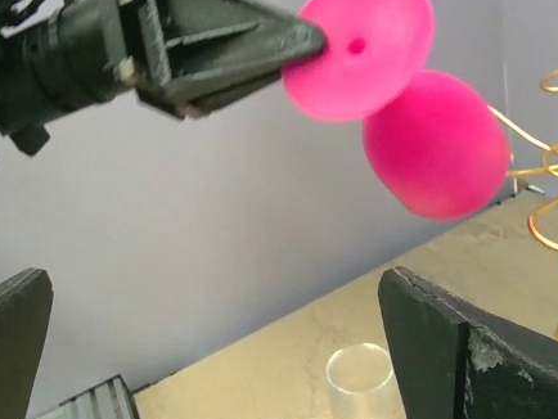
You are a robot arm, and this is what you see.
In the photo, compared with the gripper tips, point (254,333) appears lower.
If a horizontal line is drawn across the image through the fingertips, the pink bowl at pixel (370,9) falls above it.
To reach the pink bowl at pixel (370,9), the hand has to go right.
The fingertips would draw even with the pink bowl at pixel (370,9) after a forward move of 15.5 cm.
